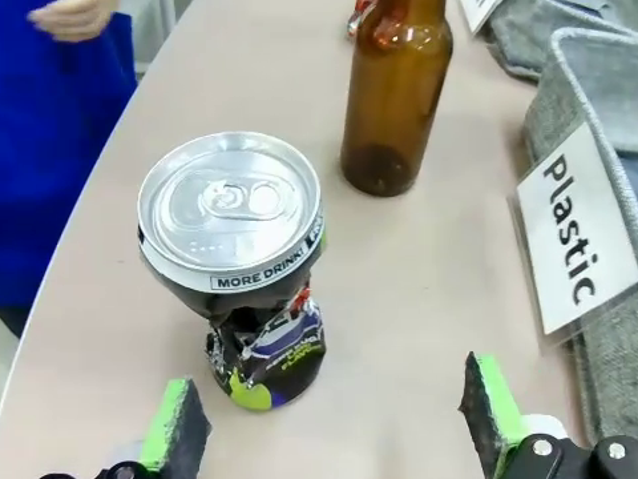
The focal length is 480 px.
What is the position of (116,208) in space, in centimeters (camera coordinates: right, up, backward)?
(-13.1, 2.1, -29.4)

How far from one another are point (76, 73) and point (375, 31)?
0.32 meters

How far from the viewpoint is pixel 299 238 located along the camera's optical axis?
0.13m

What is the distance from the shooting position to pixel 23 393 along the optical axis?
21.5cm

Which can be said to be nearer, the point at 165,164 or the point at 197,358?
the point at 165,164

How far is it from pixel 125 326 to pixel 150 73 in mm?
239

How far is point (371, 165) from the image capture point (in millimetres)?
292

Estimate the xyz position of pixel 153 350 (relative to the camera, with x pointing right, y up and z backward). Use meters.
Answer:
(-0.087, -0.058, -0.239)

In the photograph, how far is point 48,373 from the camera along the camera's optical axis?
0.22 meters

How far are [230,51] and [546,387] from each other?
36.5 cm

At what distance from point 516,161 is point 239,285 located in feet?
0.93

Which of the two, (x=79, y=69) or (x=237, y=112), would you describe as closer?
(x=237, y=112)

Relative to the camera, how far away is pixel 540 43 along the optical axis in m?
0.38

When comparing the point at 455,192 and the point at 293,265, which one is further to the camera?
the point at 455,192

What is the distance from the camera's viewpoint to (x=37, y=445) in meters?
0.20

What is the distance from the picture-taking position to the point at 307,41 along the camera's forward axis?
0.42 m

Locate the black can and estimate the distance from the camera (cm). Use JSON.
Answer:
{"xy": [239, 273], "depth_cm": 12.7}

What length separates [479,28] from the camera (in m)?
0.44
